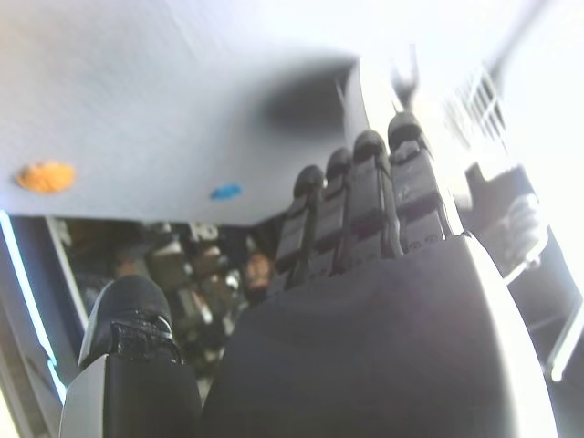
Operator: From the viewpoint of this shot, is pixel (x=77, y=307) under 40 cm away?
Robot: no
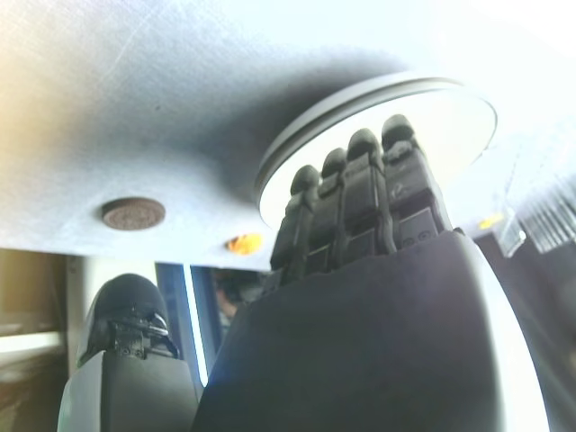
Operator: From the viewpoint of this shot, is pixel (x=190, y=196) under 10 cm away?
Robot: no
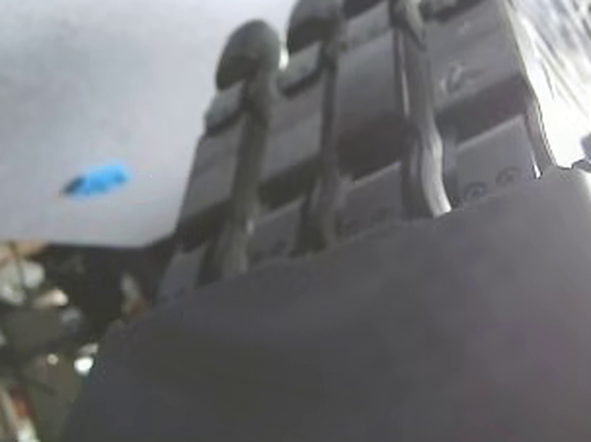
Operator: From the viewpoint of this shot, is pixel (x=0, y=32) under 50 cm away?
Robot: yes
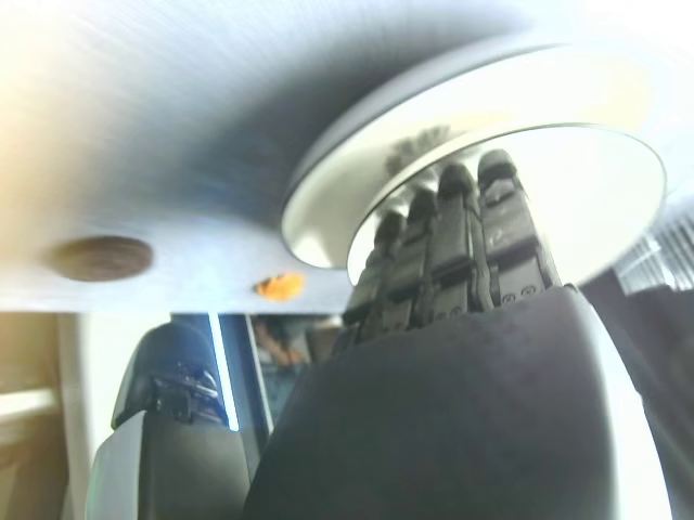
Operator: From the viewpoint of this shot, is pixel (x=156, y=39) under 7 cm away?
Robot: no
